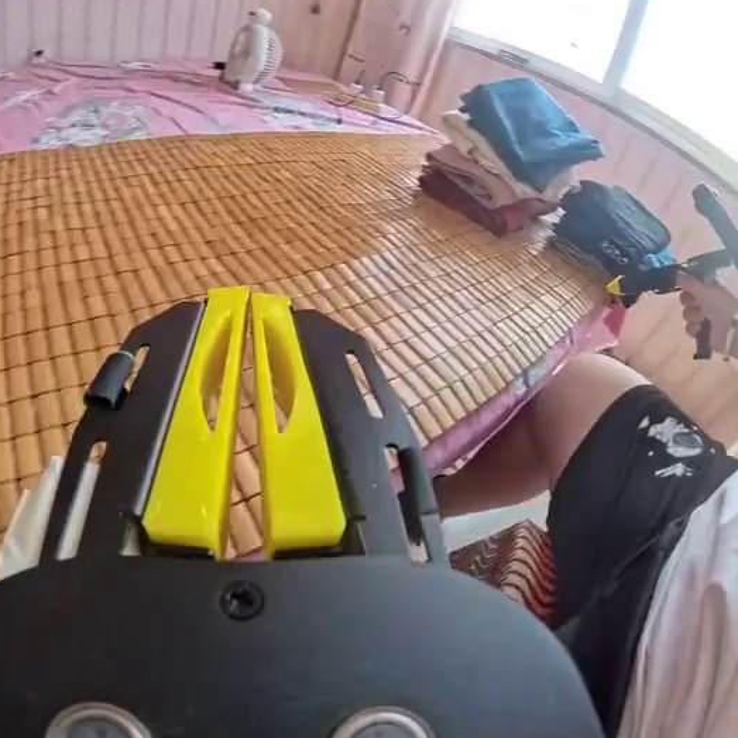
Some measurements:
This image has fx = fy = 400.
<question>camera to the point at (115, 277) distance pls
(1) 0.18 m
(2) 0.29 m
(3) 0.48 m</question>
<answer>(3)</answer>
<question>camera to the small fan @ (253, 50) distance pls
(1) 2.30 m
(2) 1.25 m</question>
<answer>(2)</answer>
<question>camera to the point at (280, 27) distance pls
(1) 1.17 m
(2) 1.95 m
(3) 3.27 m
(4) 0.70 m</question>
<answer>(2)</answer>
